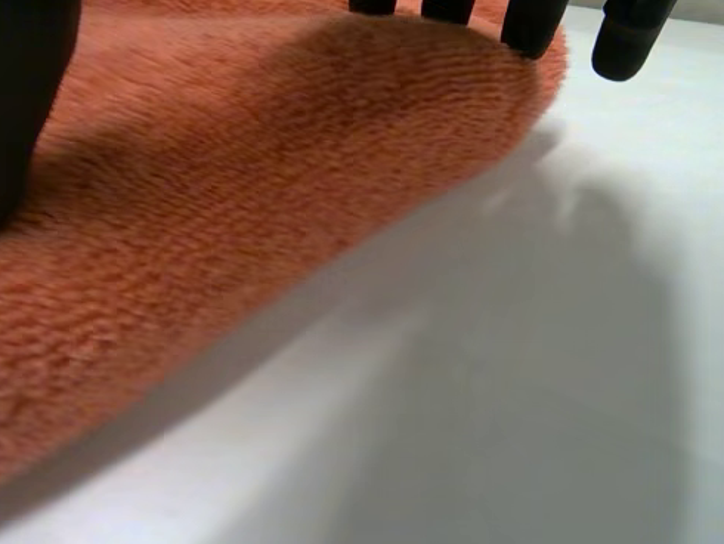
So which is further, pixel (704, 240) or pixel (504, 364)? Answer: pixel (704, 240)
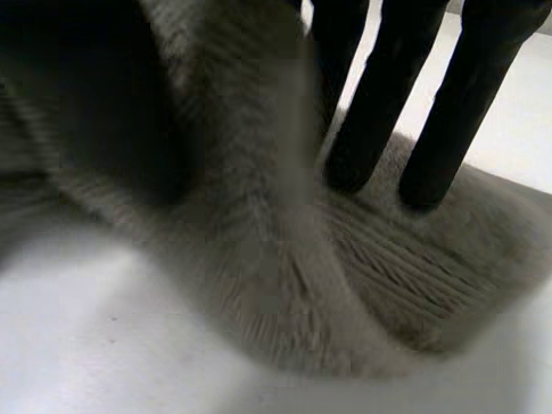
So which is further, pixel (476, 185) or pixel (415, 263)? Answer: pixel (476, 185)
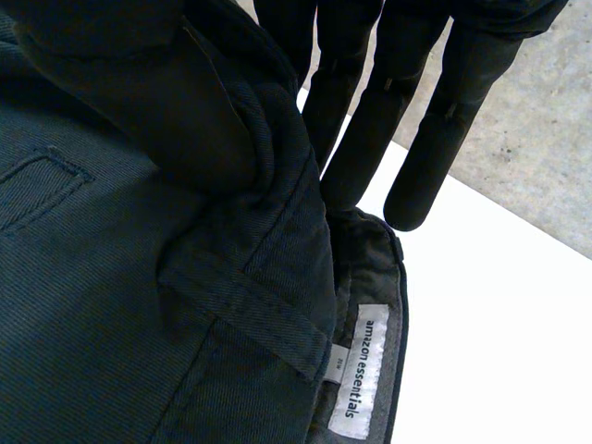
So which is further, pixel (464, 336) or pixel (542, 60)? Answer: pixel (542, 60)
